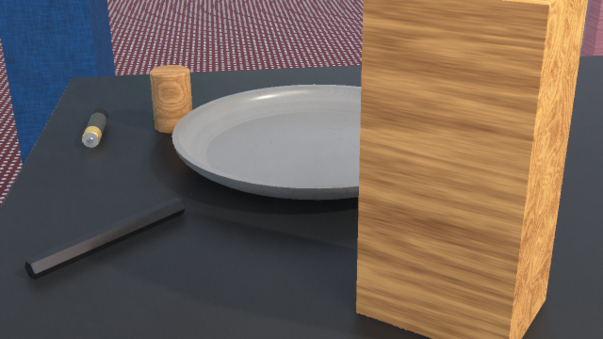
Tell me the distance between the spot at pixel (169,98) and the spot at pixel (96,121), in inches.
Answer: 2
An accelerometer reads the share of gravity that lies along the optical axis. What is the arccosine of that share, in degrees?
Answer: 66
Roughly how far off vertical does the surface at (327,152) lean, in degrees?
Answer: 90
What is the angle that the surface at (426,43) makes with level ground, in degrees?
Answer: 90
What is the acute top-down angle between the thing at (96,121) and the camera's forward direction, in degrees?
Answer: 6
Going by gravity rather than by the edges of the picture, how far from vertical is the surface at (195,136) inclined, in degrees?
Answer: 55
